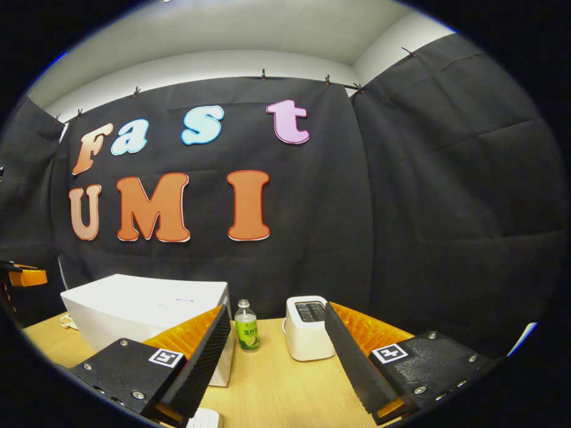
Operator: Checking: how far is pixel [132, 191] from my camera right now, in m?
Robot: 0.673 metres
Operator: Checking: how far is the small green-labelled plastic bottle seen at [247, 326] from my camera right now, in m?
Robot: 0.459 metres
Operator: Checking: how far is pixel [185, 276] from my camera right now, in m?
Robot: 0.709 metres
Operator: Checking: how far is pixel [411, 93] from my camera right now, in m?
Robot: 0.592 metres
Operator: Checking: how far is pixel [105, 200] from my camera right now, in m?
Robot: 0.642 metres
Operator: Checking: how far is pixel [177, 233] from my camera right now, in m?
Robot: 0.717 metres
